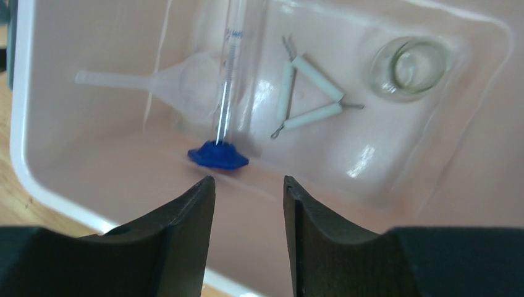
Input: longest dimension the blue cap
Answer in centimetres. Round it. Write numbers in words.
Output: Six centimetres.
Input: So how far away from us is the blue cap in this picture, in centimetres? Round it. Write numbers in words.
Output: Twenty-five centimetres.
